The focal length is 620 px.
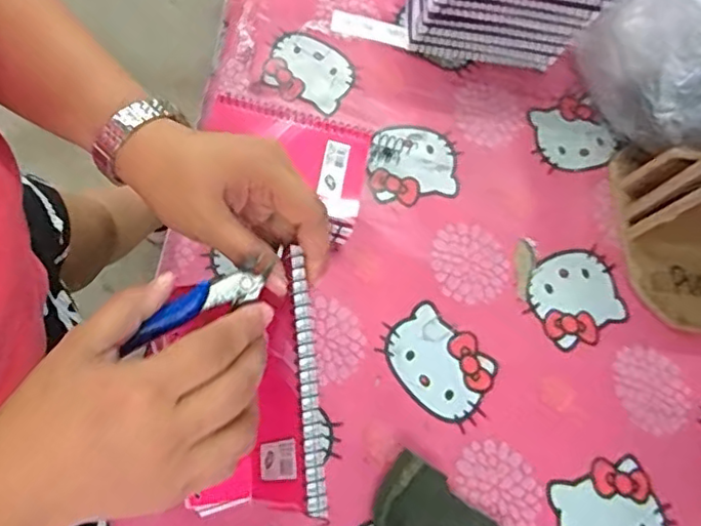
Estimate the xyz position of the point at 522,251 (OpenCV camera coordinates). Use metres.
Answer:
(0.132, -0.010, 0.555)

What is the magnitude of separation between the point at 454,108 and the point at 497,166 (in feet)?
0.214

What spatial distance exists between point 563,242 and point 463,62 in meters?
0.187

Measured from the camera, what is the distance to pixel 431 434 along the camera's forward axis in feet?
1.591

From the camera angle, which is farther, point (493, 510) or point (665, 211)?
point (665, 211)

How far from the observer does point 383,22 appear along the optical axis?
604mm

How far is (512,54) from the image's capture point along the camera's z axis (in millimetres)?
607

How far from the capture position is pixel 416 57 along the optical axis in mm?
602

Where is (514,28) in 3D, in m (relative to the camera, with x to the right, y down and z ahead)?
(0.134, -0.205, 0.581)

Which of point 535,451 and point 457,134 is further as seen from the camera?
point 457,134

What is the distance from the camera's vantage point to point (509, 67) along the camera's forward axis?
2.019 ft

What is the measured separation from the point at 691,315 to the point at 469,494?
236 millimetres

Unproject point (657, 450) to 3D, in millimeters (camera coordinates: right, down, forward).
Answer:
(215, 137, 526)

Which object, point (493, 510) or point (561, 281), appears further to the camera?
point (561, 281)

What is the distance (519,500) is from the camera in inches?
19.20

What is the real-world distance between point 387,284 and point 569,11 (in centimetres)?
27.4

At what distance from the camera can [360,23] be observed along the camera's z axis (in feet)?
1.954

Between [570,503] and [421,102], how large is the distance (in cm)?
34.1

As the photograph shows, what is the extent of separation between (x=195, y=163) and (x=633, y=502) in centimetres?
39.8

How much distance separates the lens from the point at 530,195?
1.907ft

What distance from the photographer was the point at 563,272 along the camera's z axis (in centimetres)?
55.6
